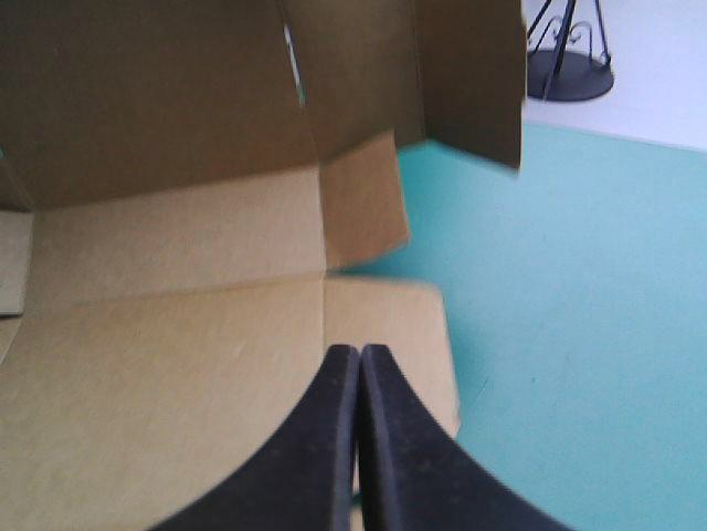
> Determine the additional camera distance of the spot at pixel (642, 39) over the spot at pixel (396, 496). In millimeters, please. Leave out the unit.
2622
> Determine the additional camera distance of the spot at pixel (443, 276) over the spot at pixel (166, 324). In millimeters, please. Leave out the unit.
130
> does the spot at pixel (672, 491) exceed 500 millimetres in distance from the camera
No.
